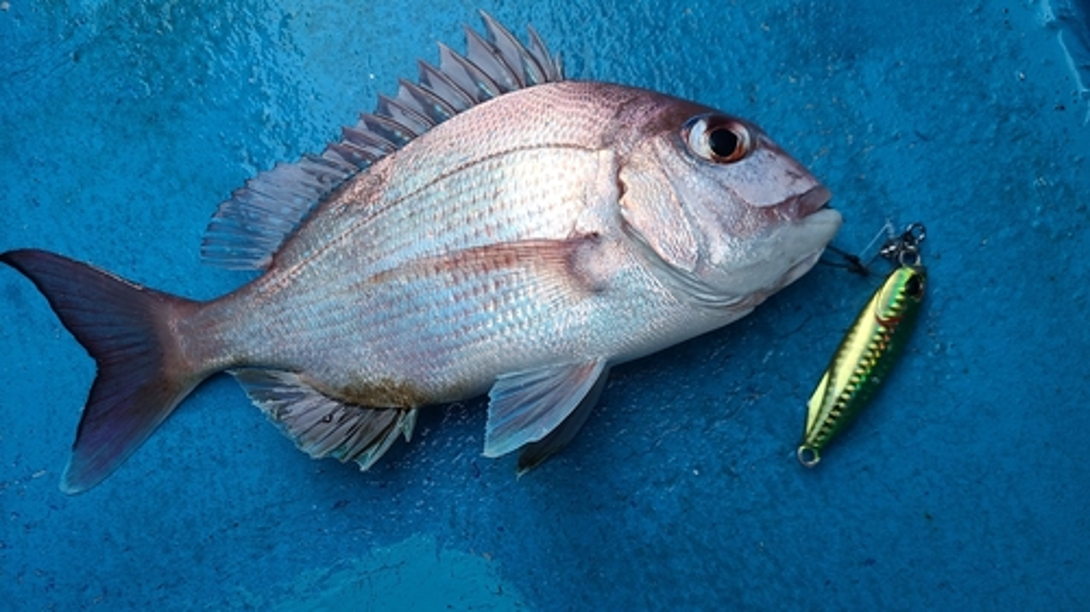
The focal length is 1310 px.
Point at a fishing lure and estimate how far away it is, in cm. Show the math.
Position in the image: (868, 347)
Edges: (805, 464), (923, 227)
Apparent size = √((923 − 805)² + (464 − 227)²) = 265 px
Real size ≈ 9.0 cm
Distance = focal length × real size / apparent size = 1310 × 9.0 / 265 = 44.5 cm
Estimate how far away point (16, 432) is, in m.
0.507
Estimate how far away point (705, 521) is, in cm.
46.4
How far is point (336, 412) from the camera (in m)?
0.458
